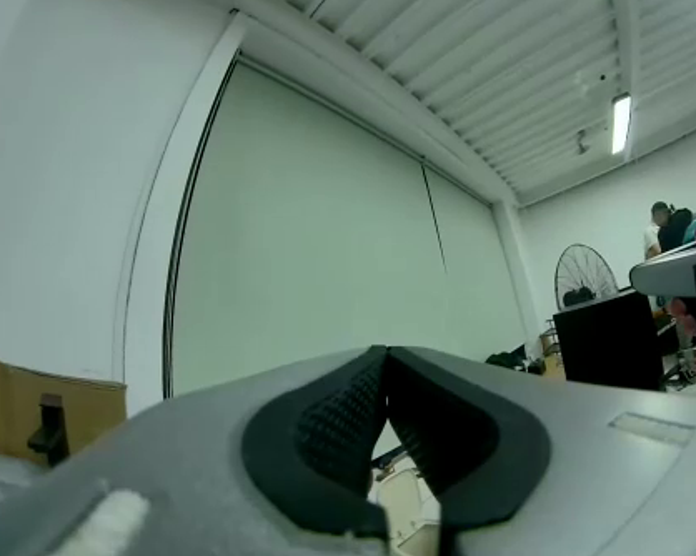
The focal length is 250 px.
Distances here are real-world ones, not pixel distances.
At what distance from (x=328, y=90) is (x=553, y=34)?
183.1 cm

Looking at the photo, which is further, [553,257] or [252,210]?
[553,257]

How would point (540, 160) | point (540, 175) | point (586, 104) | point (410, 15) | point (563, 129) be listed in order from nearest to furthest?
1. point (410, 15)
2. point (586, 104)
3. point (563, 129)
4. point (540, 160)
5. point (540, 175)

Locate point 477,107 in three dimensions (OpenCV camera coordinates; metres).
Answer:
(1.202, -1.582, 1.808)

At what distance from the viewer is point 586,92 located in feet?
4.521

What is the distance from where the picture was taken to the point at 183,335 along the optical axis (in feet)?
2.627

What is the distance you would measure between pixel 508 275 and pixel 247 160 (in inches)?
127.71

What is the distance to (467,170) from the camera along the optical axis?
2392 millimetres

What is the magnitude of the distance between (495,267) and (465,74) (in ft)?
6.976

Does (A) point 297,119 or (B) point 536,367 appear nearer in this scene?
(A) point 297,119

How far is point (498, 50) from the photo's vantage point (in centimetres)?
119.7

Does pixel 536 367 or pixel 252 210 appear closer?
pixel 252 210

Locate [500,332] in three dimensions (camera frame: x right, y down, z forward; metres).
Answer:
(1.543, 0.615, 2.340)

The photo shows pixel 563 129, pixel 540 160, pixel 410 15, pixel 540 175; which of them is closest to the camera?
pixel 410 15

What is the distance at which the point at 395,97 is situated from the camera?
1568 mm

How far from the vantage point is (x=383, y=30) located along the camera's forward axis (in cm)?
114.8

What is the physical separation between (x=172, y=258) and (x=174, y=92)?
2.048 feet

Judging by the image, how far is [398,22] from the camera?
107.9 centimetres

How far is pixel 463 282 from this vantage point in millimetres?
2057

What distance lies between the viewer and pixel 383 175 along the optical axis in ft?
5.511

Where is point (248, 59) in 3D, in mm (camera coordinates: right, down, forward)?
(-624, -1221, 1078)

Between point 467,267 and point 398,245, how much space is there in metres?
0.965

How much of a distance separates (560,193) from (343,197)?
413.6 cm
